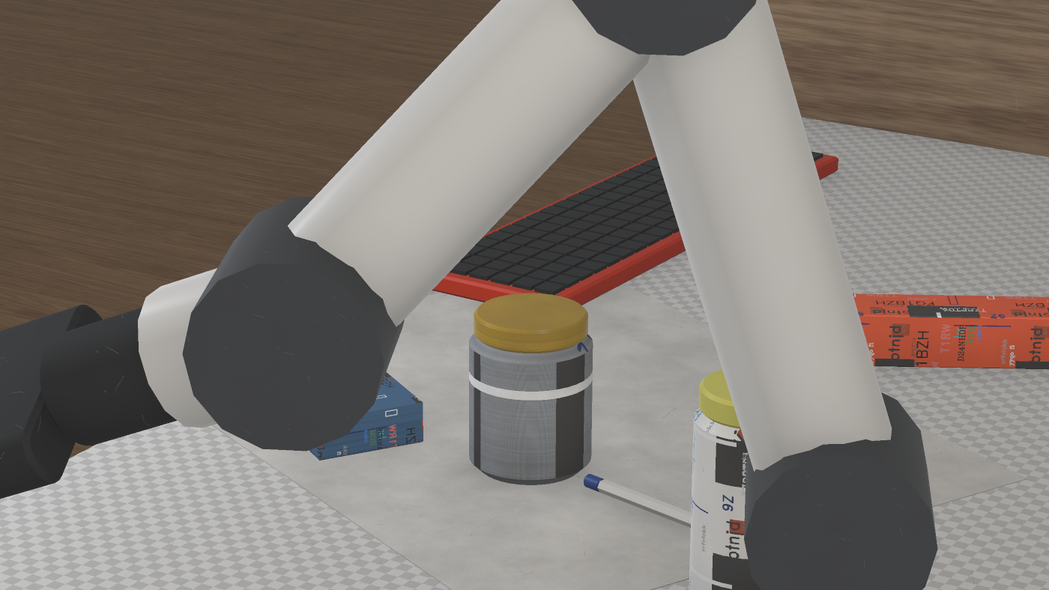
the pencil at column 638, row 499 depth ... 1.65m
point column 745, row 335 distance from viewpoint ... 1.33m
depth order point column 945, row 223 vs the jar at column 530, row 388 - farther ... point column 945, row 223
